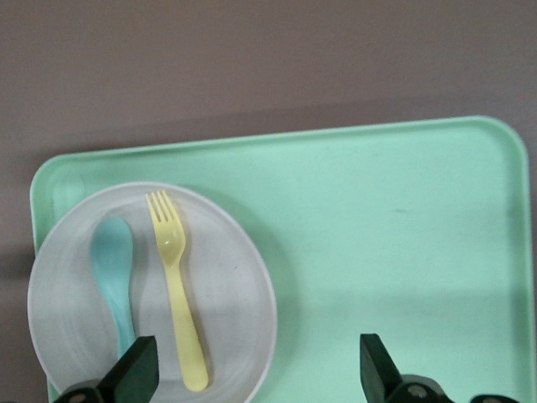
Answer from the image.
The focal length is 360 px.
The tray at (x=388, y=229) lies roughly 14.0 cm from the fingertips.
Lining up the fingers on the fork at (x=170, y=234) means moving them 7.4 cm to the left and 3.0 cm up.
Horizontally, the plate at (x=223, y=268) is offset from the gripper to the left.
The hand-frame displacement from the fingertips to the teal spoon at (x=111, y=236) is 11.9 cm to the left, 2.8 cm up and 11.6 cm forward.
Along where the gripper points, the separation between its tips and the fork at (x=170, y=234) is 11.5 cm.
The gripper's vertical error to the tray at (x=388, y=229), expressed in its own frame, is 3.5 cm up.
